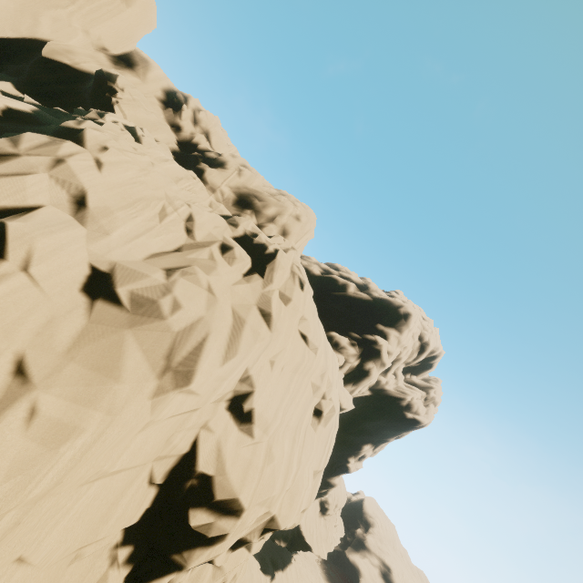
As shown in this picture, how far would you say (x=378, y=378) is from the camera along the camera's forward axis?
35.5 metres

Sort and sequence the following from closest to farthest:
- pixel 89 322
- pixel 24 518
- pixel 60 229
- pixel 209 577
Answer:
pixel 24 518, pixel 89 322, pixel 60 229, pixel 209 577

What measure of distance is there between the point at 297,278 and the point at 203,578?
42.6 ft

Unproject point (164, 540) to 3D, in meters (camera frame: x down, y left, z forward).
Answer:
(7.92, 4.04, 9.27)

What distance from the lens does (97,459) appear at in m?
6.55

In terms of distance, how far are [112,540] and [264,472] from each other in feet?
16.1

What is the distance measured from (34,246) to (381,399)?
1448 inches

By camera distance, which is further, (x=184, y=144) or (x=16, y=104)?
(x=184, y=144)

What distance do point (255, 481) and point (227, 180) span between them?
19948mm

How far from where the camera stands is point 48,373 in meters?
6.51

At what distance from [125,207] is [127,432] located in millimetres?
8062

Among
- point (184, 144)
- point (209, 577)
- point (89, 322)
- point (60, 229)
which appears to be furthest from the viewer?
point (184, 144)

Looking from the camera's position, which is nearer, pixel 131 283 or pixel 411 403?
pixel 131 283

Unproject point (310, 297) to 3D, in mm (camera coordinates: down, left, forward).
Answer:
(321, -1012, 15805)

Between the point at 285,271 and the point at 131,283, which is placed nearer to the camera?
the point at 131,283

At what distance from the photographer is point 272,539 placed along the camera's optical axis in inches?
1614

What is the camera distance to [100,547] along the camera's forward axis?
7781mm

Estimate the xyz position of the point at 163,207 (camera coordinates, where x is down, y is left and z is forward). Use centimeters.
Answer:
(-380, 577, 1315)

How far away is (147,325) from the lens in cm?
865

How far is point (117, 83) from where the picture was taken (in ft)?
66.9

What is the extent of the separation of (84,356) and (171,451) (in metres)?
4.04

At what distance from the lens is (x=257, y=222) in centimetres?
2108

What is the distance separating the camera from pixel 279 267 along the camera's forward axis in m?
15.1
